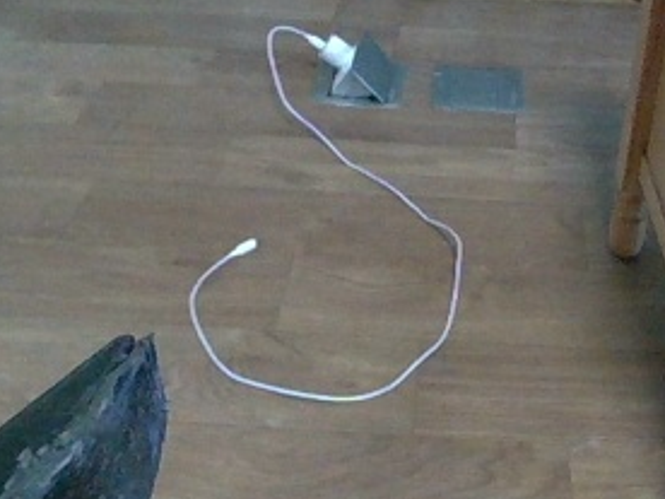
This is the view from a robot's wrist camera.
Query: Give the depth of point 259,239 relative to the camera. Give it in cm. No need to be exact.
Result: 104 centimetres.
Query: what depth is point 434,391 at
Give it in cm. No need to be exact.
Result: 85 centimetres.
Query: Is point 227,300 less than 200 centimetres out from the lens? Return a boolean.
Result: True
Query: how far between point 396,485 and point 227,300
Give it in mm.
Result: 282 millimetres.
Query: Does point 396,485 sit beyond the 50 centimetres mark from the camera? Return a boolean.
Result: True
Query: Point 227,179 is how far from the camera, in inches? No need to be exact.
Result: 45 inches.
